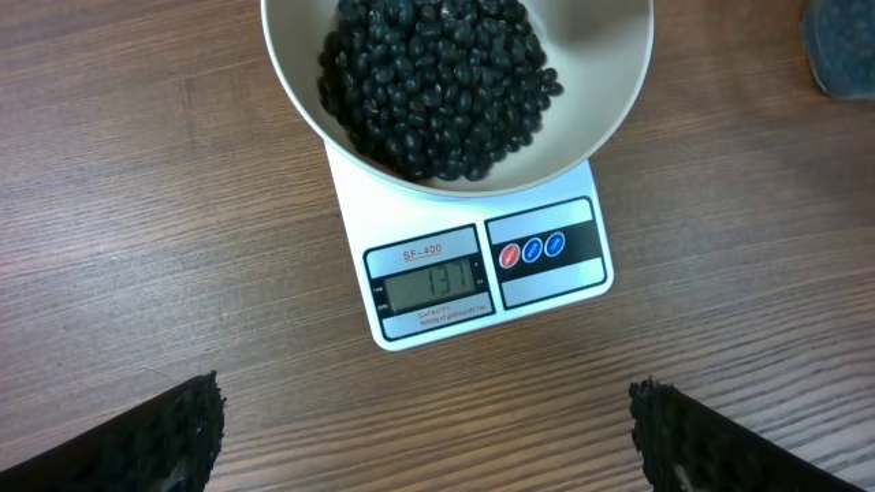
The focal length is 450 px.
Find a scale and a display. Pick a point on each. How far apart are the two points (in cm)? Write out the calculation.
Scale: pixel (472, 261), depth ≈ 26.3 cm
Display: pixel (442, 282), depth ≈ 26.1 cm
Difference across the image ≈ 2.1 cm
Depth difference = 26.3 − 26.1 = 0.2 cm
Total distance = √(difference across the image² + depth difference²) = √(2.1² + 0.2²) = 2.1 cm
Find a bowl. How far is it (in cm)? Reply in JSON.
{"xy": [594, 33], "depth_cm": 22.7}
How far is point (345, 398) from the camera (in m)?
0.269
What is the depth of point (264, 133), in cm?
27.7
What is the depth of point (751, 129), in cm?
30.9
